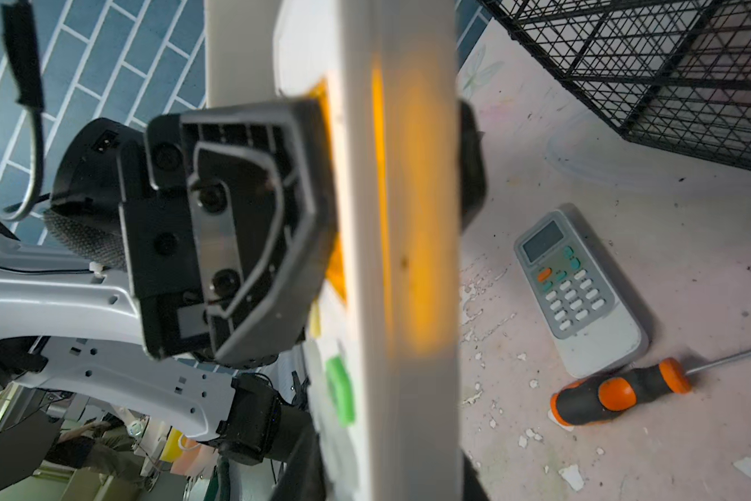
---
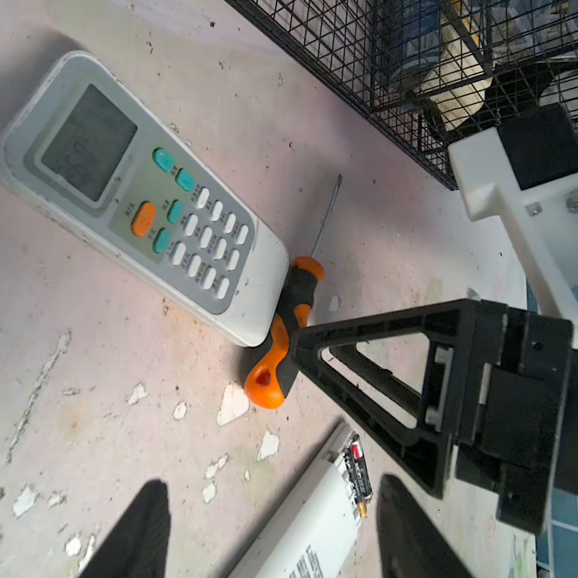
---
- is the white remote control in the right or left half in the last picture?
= left
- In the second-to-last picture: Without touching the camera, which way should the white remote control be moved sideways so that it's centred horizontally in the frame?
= left
